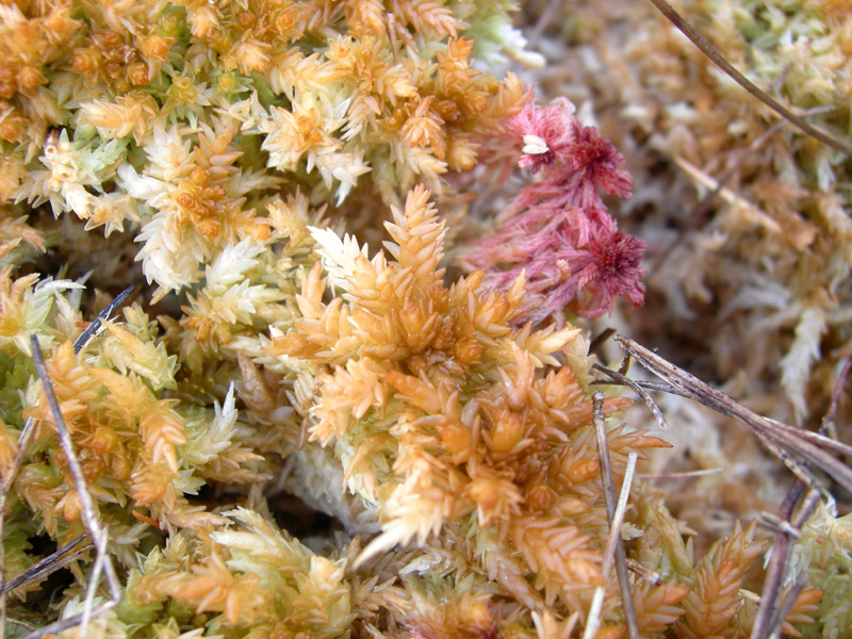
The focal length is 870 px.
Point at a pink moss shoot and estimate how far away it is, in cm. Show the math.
Pixel: (563, 220)
Edge pixels: (557, 101), (561, 321)
Size in the image = √((561 - 557)² + (321 - 101)²) = 220 px
True size ≈ 2.9 cm
Distance = focal length · true size / size in the image = 870 · 2.9 / 220 = 11.5 cm
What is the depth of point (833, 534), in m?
0.110
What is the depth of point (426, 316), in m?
0.101
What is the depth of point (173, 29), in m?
0.107
